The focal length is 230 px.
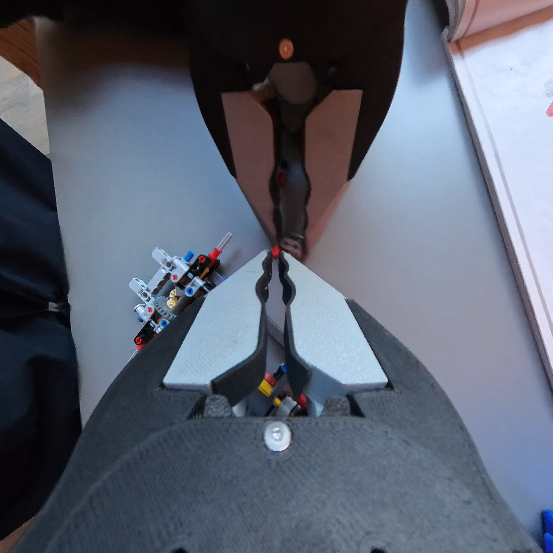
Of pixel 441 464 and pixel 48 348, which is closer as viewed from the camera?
pixel 441 464

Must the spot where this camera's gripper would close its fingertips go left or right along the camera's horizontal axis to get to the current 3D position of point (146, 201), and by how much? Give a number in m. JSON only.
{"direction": "left", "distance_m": 0.120}

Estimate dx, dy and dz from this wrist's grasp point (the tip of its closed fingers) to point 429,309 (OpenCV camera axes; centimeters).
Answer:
(10.8, 3.7, 1.1)

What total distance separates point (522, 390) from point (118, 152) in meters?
0.374

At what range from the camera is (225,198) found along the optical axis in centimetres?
19.9

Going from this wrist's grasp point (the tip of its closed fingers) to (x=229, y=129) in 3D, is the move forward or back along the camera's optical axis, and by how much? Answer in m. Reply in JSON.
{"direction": "back", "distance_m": 0.030}

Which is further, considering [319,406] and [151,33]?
[151,33]

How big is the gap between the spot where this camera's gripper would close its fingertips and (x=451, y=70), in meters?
0.189

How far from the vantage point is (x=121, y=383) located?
64mm

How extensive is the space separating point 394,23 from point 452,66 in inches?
5.07

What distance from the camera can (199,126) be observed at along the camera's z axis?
20.9cm

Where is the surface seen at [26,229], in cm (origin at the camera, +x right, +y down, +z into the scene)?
(-22.5, -4.2, 20.8)

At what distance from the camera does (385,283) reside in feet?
0.559

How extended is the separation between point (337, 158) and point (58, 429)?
308 millimetres

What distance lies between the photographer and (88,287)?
0.221 metres

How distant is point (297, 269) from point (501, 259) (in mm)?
148

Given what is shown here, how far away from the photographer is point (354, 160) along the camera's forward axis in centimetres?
12.1

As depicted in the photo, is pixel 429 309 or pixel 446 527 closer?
pixel 446 527

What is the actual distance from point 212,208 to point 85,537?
194 millimetres

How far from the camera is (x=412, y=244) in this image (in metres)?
0.168

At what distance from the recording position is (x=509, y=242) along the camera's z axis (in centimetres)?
15.5

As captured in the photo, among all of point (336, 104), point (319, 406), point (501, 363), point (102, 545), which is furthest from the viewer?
point (501, 363)

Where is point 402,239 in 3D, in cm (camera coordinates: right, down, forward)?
(9.2, -2.7, 17.0)

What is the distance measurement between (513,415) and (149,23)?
1.450 ft

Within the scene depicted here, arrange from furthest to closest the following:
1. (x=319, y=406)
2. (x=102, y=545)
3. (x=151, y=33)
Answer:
1. (x=151, y=33)
2. (x=319, y=406)
3. (x=102, y=545)

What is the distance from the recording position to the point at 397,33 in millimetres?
89

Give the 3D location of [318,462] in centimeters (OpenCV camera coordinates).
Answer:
(0.8, 3.7, 4.6)
